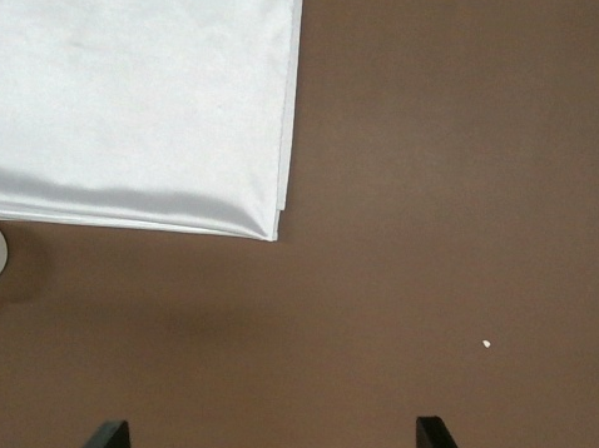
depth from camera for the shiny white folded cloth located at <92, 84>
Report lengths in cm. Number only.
59
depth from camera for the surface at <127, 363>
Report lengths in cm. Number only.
61
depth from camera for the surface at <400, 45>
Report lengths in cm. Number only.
59
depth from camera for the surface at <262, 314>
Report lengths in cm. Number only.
61
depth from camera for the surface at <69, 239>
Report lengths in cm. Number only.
60
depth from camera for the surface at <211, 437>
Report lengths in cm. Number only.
61
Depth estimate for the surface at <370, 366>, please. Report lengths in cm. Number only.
61
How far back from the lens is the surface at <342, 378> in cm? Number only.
61
